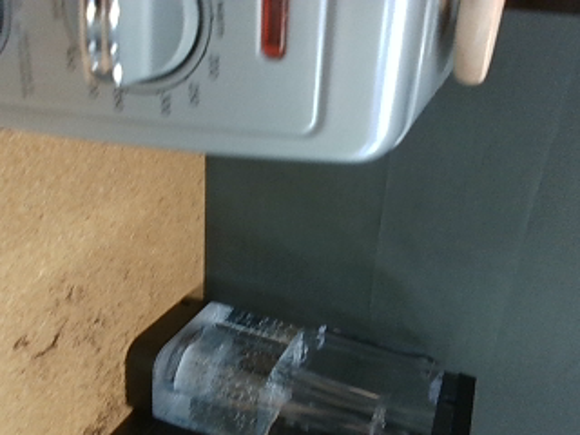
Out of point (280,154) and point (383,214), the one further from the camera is point (383,214).
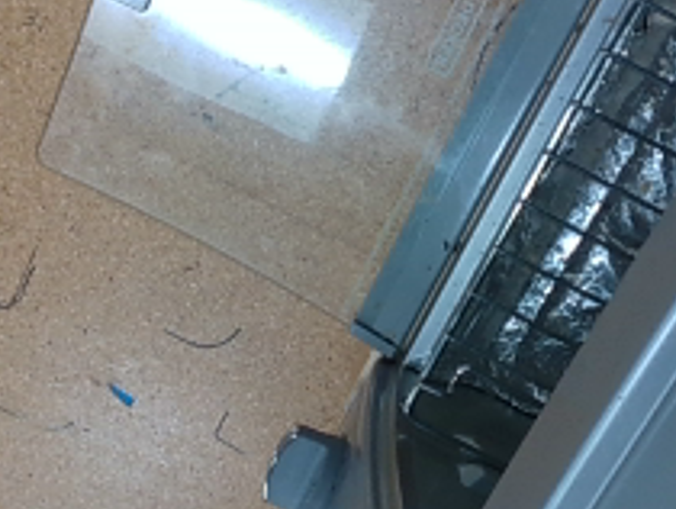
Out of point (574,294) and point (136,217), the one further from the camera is point (136,217).
